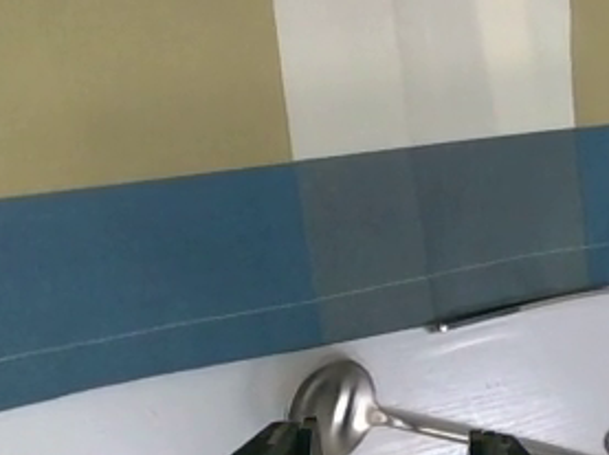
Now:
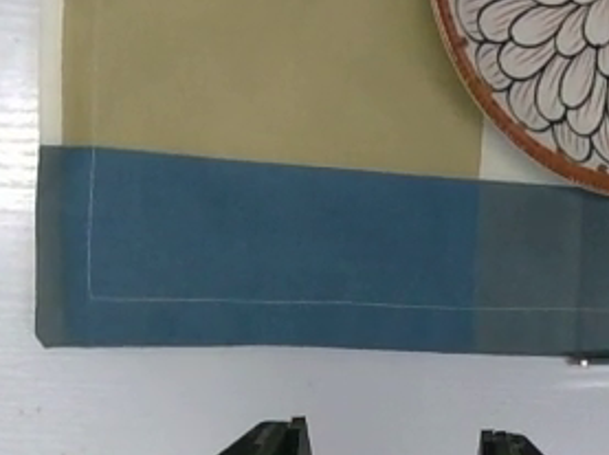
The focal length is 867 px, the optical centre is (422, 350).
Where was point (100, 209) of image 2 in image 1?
out of view
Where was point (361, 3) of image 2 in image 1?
out of view
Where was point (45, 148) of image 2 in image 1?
out of view
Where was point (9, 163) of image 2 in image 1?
out of view
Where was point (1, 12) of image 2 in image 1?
out of view
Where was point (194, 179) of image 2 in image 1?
out of view
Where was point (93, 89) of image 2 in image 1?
out of view
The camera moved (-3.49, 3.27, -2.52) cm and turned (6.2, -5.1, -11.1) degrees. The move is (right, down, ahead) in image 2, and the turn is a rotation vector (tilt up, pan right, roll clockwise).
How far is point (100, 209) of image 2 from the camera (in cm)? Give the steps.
In image 1: out of view, so can't triangulate
Depth by eye ~ 35.2 cm
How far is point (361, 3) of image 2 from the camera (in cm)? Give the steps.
In image 1: out of view, so can't triangulate
Depth by eye ~ 36.6 cm
